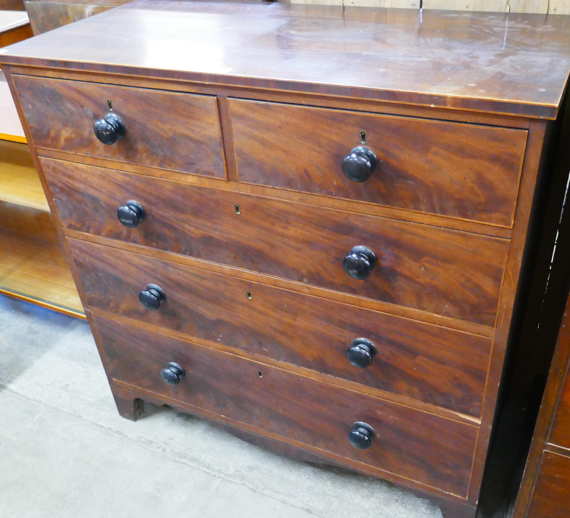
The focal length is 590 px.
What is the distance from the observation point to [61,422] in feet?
5.26

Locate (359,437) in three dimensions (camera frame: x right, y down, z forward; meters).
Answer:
(0.15, 0.36, 1.19)

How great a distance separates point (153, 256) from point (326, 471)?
676 millimetres

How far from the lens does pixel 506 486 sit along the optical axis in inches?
53.4

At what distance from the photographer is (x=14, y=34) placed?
1923 millimetres

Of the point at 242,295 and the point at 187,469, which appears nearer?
the point at 242,295

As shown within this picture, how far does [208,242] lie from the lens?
1.12 metres

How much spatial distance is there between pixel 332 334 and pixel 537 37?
615 millimetres

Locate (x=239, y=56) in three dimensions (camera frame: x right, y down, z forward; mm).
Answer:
(-75, -333, 974)

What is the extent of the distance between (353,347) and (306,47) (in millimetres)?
529

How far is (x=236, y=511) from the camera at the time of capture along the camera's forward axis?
1352 millimetres

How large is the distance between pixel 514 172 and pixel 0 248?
1762 mm

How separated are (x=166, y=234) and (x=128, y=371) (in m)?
0.48

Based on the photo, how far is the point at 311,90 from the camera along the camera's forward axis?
84 cm

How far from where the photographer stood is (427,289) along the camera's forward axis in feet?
3.13

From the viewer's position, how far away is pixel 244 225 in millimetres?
1060

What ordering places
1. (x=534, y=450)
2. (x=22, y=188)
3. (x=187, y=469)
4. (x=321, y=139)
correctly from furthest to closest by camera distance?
(x=22, y=188), (x=187, y=469), (x=534, y=450), (x=321, y=139)

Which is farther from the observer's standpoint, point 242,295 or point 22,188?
point 22,188

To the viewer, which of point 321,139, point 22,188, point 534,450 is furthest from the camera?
point 22,188

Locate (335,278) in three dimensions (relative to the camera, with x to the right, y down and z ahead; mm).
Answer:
(88, 34, 1025)

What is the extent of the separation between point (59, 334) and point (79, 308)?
0.13 metres

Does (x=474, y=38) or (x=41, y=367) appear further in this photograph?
(x=41, y=367)

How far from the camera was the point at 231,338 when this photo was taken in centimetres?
124
